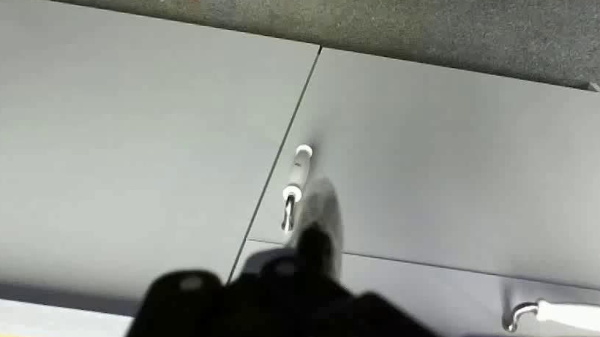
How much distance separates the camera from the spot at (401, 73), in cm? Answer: Approx. 82.7 cm
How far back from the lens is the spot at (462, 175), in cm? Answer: Approx. 58.9 cm
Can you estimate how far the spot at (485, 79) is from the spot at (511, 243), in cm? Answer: Approx. 43.2 cm
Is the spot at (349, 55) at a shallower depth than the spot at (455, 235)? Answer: No
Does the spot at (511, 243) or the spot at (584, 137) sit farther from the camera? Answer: The spot at (584, 137)
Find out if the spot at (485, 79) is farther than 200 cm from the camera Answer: No
